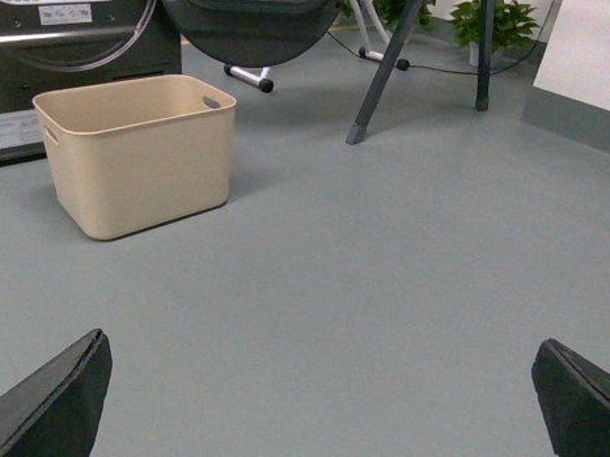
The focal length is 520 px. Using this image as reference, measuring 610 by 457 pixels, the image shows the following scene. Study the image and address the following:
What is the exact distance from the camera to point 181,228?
3.783 feet

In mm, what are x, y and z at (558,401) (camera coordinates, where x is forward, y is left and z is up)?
(94, -45, -31)

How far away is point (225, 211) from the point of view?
1237 mm

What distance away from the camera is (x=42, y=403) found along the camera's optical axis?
0.07 metres

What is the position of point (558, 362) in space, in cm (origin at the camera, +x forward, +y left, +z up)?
(9.5, -4.5, -2.4)

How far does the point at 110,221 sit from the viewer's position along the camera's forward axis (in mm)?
1039

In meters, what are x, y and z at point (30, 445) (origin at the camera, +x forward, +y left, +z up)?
(0.069, 0.038, -0.030)

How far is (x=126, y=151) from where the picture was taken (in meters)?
1.00

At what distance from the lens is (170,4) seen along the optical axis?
1.34m

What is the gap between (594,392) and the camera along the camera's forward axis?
85 millimetres

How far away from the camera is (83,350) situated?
8.7 cm

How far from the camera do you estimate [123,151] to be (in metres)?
1.00
